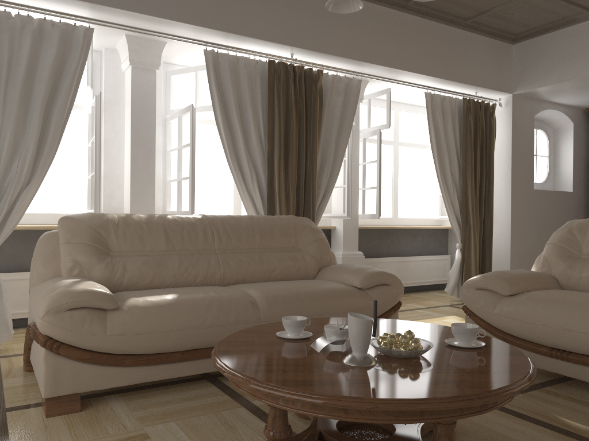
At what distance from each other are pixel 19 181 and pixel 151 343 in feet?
5.54

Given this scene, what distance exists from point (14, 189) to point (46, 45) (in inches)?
39.5

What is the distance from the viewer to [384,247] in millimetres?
5943

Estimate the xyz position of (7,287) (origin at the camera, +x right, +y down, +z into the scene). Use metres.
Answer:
(-2.17, 0.51, 3.85)

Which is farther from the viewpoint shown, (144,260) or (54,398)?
(144,260)

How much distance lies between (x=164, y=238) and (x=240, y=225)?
54cm

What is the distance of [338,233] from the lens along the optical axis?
5.24 metres

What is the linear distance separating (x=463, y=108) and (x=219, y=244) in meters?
3.46

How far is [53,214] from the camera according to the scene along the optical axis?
4.21 meters

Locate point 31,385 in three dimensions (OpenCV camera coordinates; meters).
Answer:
(-1.35, 0.85, 2.63)

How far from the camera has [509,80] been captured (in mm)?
5694

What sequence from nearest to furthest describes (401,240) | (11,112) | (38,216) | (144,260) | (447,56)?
(144,260)
(11,112)
(38,216)
(447,56)
(401,240)

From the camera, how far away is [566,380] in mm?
2793

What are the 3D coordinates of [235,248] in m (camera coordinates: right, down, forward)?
(-0.38, 0.18, 3.31)

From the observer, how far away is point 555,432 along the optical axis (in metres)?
2.11

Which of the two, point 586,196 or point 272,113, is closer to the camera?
point 272,113

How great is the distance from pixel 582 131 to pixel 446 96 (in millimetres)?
2303

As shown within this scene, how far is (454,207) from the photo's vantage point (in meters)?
5.52

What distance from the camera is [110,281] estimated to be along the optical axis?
2.82m

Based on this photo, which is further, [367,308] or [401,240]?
[401,240]

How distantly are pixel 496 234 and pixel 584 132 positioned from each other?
1.96 metres

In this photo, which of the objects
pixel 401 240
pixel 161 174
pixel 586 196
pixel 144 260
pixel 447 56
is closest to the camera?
pixel 144 260

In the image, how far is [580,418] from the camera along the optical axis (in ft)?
7.43
